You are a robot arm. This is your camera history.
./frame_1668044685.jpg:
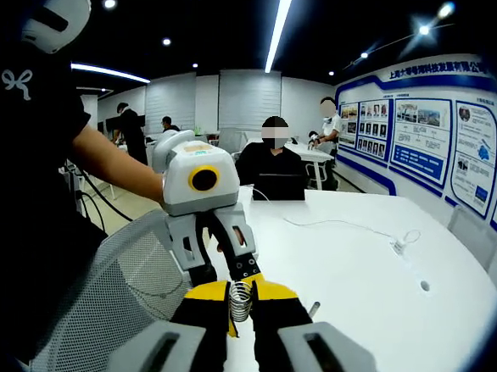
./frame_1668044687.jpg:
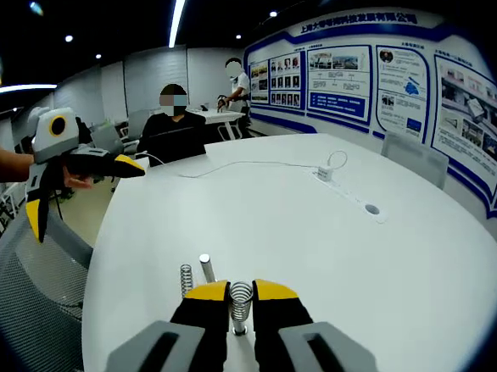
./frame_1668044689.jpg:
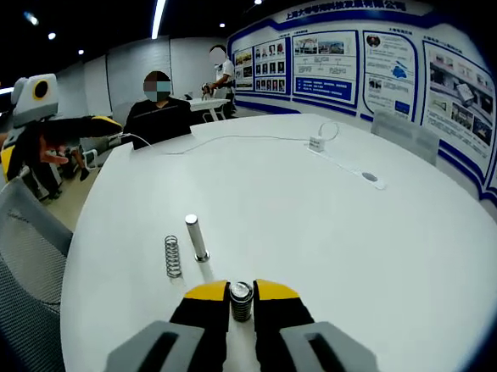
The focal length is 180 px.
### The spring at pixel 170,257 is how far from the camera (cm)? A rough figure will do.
Depth: 18 centimetres.

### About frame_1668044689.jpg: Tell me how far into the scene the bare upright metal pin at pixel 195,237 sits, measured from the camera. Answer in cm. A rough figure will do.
16 centimetres, roughly.

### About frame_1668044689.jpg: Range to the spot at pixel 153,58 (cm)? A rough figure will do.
I'd say 313 centimetres.

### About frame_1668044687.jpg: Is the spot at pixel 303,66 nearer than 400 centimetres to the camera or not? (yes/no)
Yes

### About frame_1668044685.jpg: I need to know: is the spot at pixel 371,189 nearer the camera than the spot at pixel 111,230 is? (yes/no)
No

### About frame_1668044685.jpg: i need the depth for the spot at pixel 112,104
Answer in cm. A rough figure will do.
I'd estimate 423 centimetres.

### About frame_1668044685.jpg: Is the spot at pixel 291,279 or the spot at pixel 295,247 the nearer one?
That's the spot at pixel 291,279.

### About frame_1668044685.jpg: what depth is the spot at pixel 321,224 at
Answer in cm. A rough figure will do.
57 centimetres, roughly.

